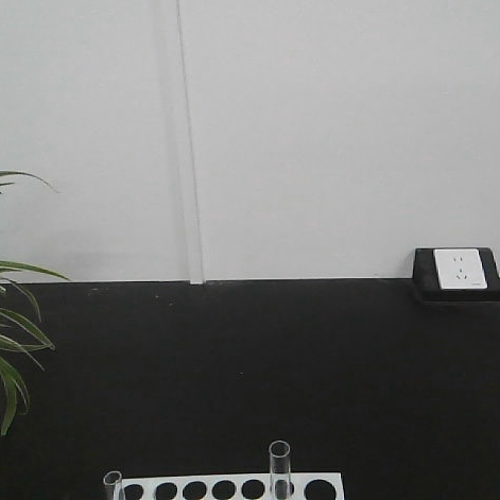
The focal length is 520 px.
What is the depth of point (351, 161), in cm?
95.4
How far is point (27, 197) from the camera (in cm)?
98.4
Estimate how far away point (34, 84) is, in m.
0.893
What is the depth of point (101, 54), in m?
0.877
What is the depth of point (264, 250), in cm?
103.1
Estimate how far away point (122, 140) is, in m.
0.937
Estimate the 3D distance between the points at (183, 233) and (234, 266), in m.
0.121
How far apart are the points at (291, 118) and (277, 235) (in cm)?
22.7
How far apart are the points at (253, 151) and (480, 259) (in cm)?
47.9
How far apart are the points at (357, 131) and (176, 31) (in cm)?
34.6
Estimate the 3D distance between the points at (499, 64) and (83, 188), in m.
0.778
